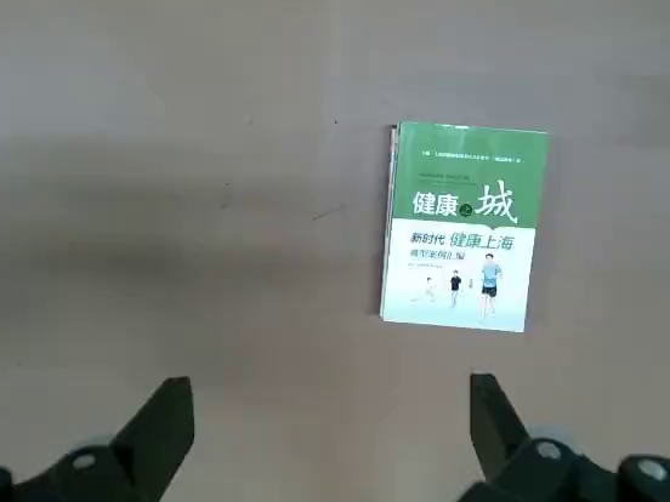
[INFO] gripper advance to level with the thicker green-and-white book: 0.401 m
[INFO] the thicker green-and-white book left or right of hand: Right
